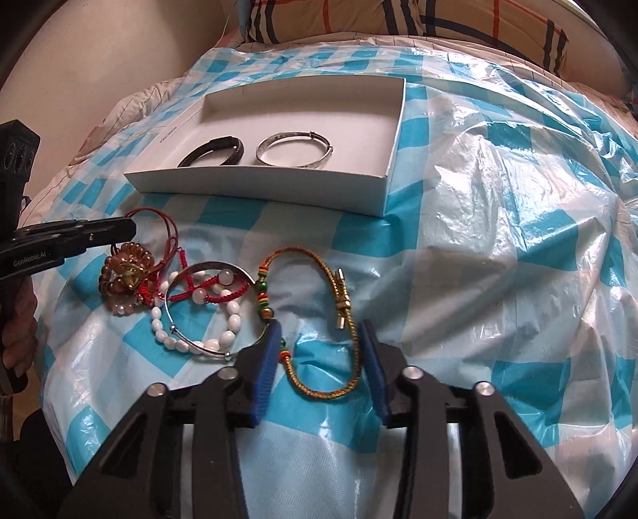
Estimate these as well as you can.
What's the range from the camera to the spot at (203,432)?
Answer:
5.0 cm
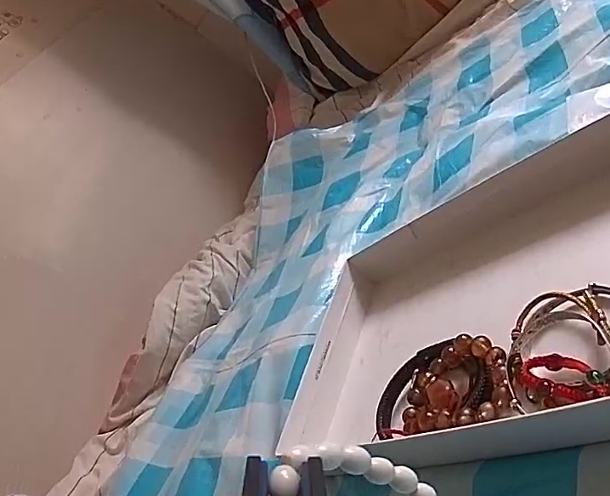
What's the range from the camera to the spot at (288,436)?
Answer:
34.4 cm
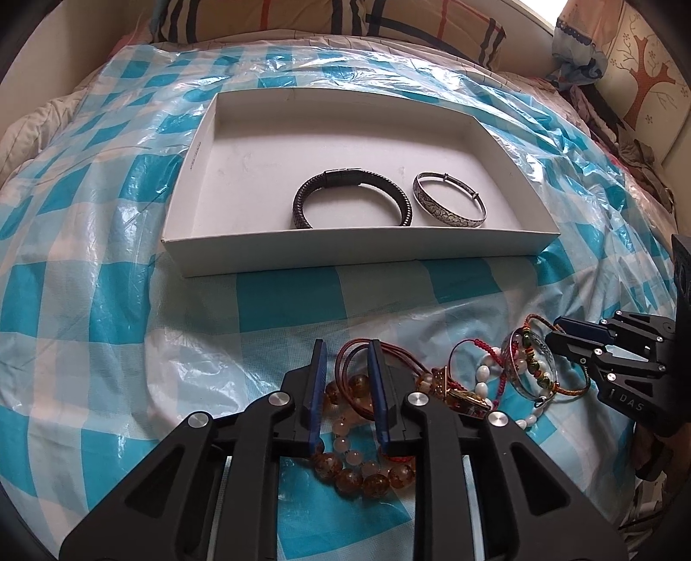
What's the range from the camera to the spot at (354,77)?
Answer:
37.4 cm
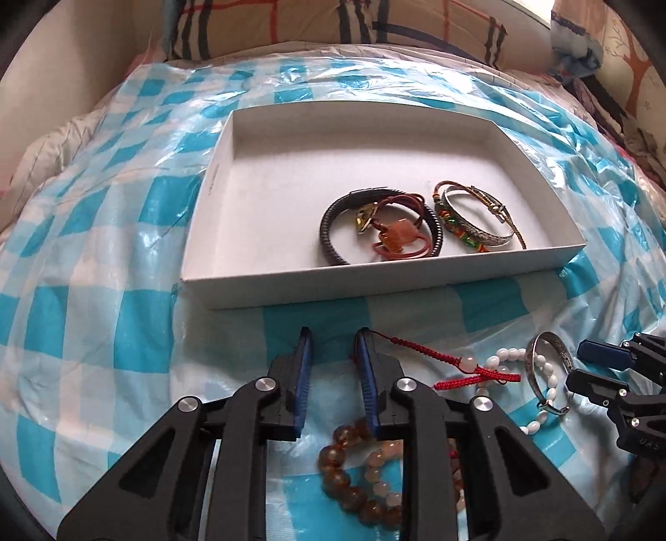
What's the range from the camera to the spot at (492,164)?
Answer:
22.7 cm
